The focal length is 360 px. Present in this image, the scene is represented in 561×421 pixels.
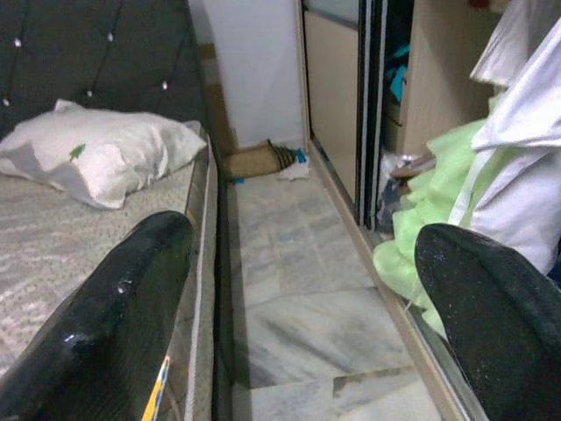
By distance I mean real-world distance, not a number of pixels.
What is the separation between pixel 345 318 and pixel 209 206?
51.1 cm

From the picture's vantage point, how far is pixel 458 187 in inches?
26.21

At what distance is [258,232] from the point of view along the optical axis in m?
1.402

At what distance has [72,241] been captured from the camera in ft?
2.613

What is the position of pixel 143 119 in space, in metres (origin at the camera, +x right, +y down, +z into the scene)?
(-0.402, -0.247, 1.026)

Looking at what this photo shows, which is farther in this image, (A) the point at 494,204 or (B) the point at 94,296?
(A) the point at 494,204

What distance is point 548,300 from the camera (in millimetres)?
62

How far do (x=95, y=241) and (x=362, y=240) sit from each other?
792 millimetres

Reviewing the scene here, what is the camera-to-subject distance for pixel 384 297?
1051mm

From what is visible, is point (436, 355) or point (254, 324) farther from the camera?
point (254, 324)

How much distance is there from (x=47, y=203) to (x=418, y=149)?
1063mm

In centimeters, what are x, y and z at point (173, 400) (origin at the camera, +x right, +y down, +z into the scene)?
(-15.6, 27.4, 50.1)

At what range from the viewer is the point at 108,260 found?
72 mm

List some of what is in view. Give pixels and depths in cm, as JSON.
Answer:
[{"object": "floor", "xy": [288, 281], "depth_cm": 116.5}]

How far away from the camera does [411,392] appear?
0.834 m

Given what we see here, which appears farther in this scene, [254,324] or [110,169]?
[254,324]

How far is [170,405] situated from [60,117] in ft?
3.189

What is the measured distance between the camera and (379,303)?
1050mm
